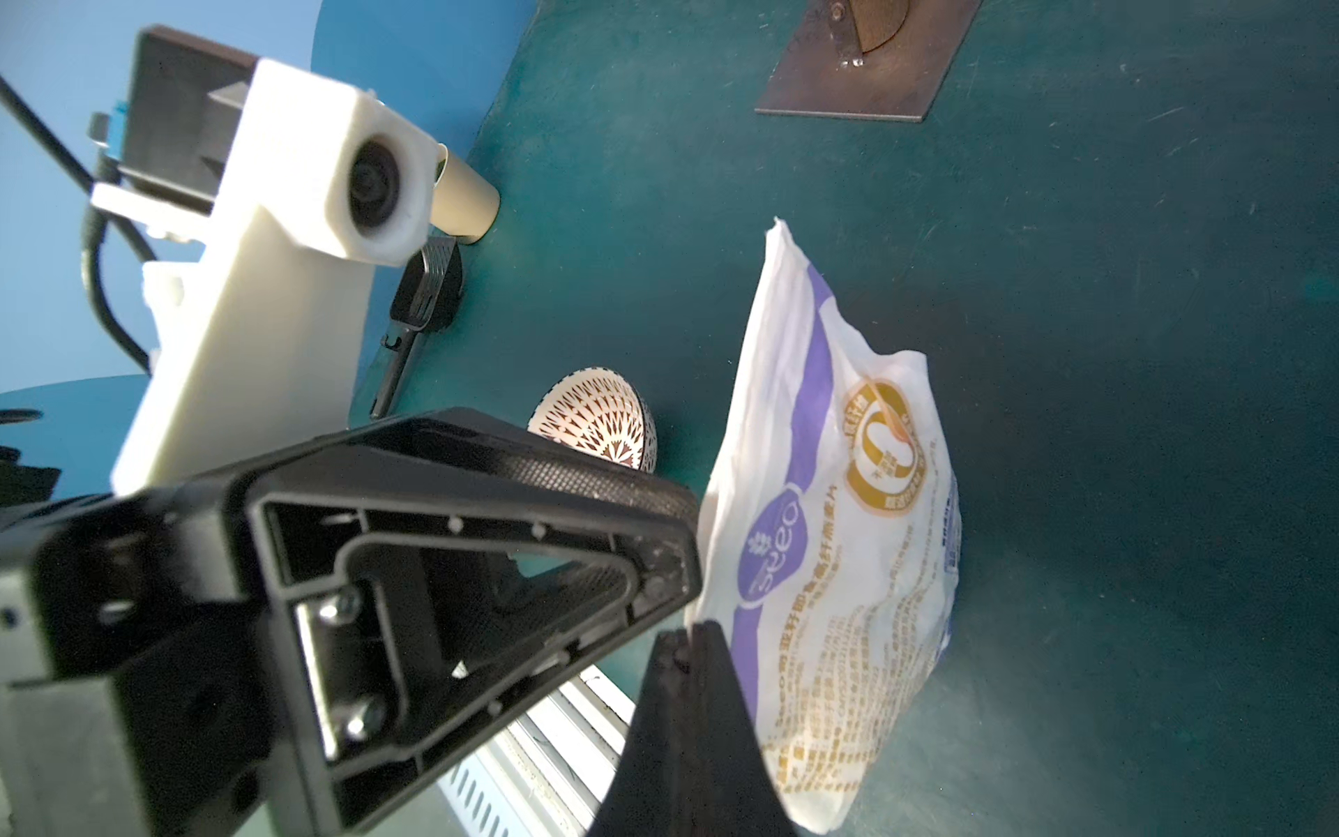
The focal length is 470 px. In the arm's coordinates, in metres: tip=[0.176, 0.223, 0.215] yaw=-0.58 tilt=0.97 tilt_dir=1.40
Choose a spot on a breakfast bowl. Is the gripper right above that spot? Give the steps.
Breakfast bowl: at (591, 423)
Spot straight below the gripper: (860, 634)
Gap right in the picture ≈ -0.173 m
Gap up in the picture ≈ 0.136 m
Picture right, in the arm's axes = (cos(yaw), sin(yaw)) = (cos(-0.58), sin(-0.58)) = (0.836, -0.548)
Picture up, in the arm's axes = (-sin(yaw), cos(yaw)) = (0.548, 0.836)
Move = gap right * picture right + gap up * picture up = -0.173 * (0.836, -0.548) + 0.136 * (0.548, 0.836) = (-0.070, 0.209) m
Target = tip + move = (0.176, 0.223) + (-0.070, 0.209) = (0.106, 0.432) m
Length of the move = sqrt((-0.070)^2 + 0.209^2) = 0.220 m
Lined up (within 0.02 m)? 0.220 >= 0.02, so no
